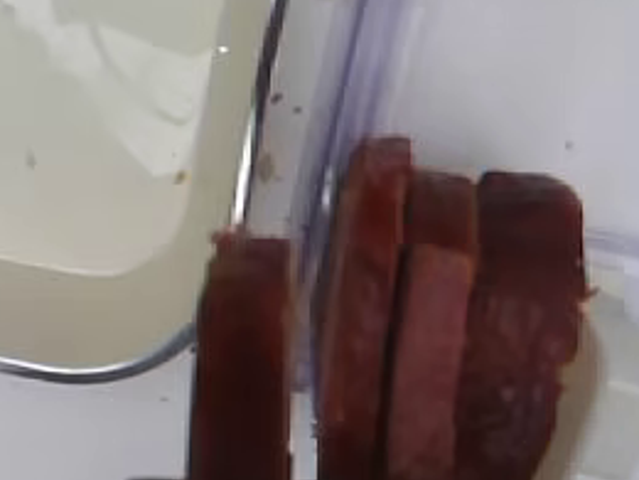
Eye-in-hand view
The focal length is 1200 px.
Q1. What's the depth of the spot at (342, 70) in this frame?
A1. 218 millimetres

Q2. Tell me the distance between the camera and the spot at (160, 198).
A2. 226 millimetres

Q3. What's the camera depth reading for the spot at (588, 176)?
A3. 225 millimetres

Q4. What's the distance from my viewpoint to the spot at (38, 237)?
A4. 229 millimetres

